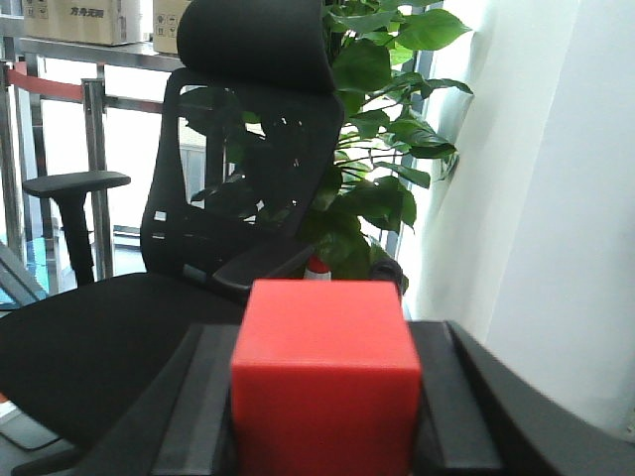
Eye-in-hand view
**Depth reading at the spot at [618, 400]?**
115.0 cm.

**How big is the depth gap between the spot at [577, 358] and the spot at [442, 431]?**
105.6 cm.

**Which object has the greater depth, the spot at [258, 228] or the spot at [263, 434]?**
The spot at [258, 228].

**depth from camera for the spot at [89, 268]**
119.1 cm.

